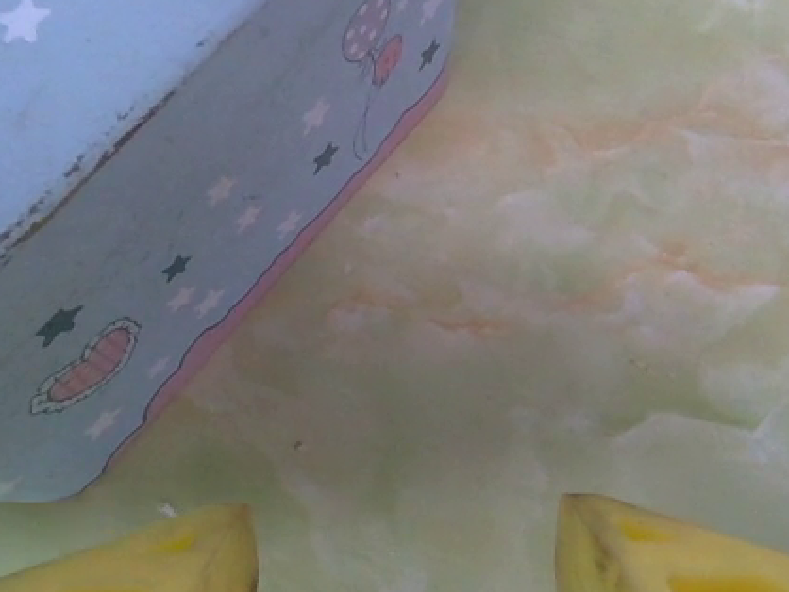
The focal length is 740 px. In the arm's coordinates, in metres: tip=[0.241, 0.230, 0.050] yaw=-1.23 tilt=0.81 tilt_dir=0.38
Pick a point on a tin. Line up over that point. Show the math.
Tin: pixel (31, 95)
Spot straight below the gripper: (415, 536)
Gap right in the picture ~ -0.038 m
Gap up in the picture ~ 0.045 m
Picture right, in the arm's axes = (cos(yaw), sin(yaw)) = (cos(-1.23), sin(-1.23)) = (0.334, -0.942)
Picture up, in the arm's axes = (-sin(yaw), cos(yaw)) = (0.942, 0.334)
Move = gap right * picture right + gap up * picture up = -0.038 * (0.334, -0.942) + 0.045 * (0.942, 0.334) = (0.030, 0.051) m
Target = tip + move = (0.241, 0.230) + (0.030, 0.051) = (0.271, 0.281) m
Distance to move = sqrt(0.030**2 + 0.051**2) = 0.059 m
Already lined up (within 0.02 m)? 0.059 >= 0.02, so no
